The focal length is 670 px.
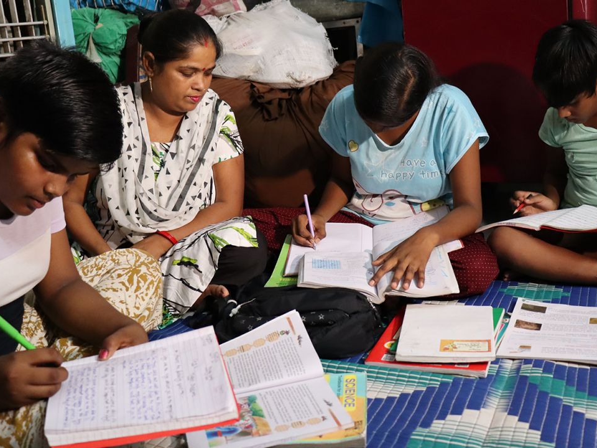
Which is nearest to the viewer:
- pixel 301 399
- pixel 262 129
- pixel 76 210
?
pixel 301 399

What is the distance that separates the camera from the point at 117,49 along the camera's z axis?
103 inches

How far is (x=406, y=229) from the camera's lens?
1.87m

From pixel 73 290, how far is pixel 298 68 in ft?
4.72

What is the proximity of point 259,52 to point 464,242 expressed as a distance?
3.65 ft

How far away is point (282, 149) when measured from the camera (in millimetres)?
2318

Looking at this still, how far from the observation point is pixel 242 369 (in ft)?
4.38

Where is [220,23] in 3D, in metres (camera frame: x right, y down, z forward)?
(-0.30, -0.78, 2.62)

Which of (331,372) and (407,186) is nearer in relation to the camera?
(331,372)

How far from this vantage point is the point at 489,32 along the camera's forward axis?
87.3 inches

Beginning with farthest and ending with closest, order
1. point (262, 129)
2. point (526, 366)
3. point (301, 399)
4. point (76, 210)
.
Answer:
point (262, 129), point (76, 210), point (526, 366), point (301, 399)

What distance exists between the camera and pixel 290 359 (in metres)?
1.33

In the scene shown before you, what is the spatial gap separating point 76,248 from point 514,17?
5.07 ft

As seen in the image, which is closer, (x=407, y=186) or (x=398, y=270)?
(x=398, y=270)

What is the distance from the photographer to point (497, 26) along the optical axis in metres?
2.20

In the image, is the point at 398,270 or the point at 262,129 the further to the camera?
the point at 262,129

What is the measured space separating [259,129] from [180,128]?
415 mm

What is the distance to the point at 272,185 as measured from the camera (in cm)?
235

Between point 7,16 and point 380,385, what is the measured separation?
1632 millimetres

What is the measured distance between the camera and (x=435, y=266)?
1.70 meters

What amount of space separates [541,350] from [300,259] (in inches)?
25.6

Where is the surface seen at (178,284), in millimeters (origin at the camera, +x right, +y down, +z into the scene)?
(-334, 167, 1874)

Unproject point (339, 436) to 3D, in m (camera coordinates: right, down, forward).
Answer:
(0.07, 0.35, 1.11)
